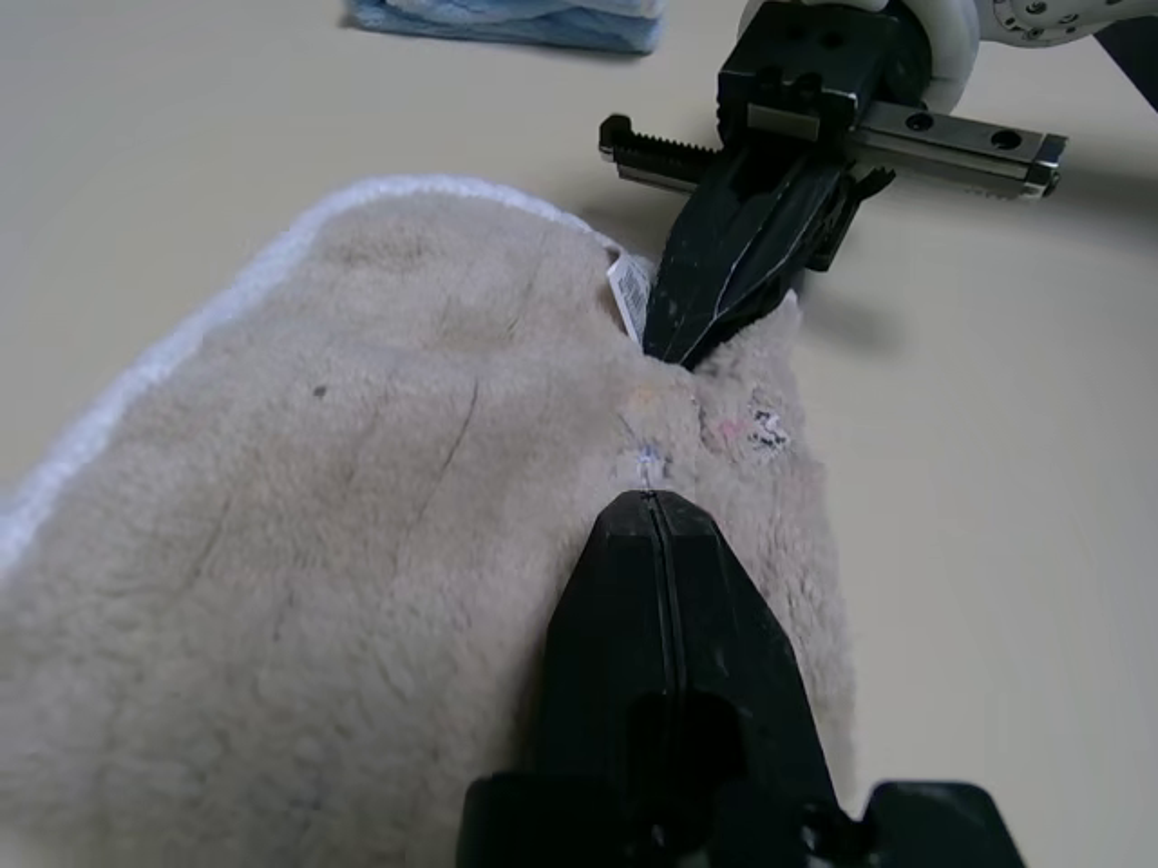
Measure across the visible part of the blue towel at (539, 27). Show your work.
Actual size ≈ 15.5 cm
Opposite edges: (360, 27), (659, 27)
Size in pixels = 659 − 360 = 299 px
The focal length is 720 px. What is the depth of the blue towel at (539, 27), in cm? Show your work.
Depth = focal length × actual size / size in pixels = 720 × 15.5 / 299 = 37.3 cm
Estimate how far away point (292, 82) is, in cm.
32.1
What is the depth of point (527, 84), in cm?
33.2
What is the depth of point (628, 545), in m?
0.143
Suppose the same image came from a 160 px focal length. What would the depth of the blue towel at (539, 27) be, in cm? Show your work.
Depth = focal length × actual size / size in pixels = 160 × 15.5 / 299 = 8.3 cm
